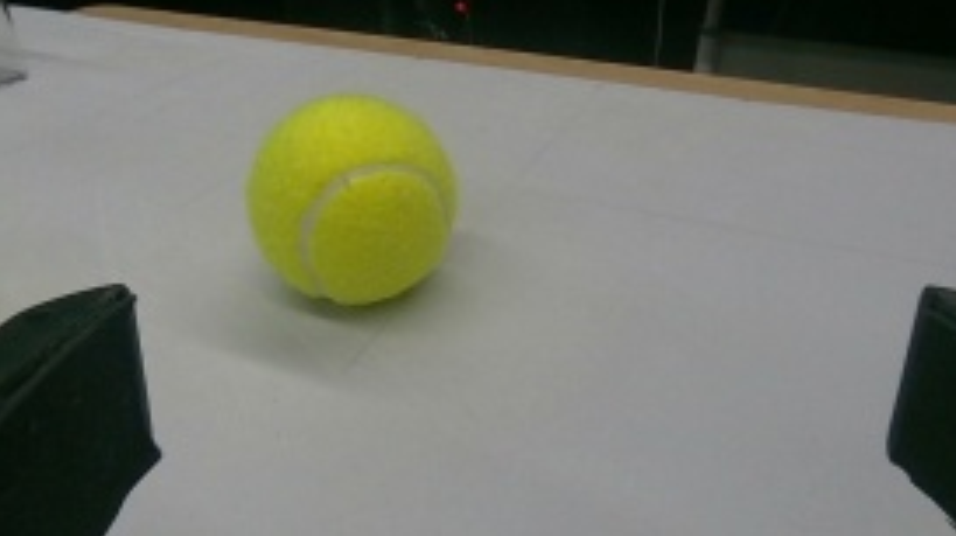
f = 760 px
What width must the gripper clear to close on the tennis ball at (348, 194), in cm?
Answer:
6.4cm
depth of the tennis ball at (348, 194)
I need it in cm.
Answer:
21.7cm
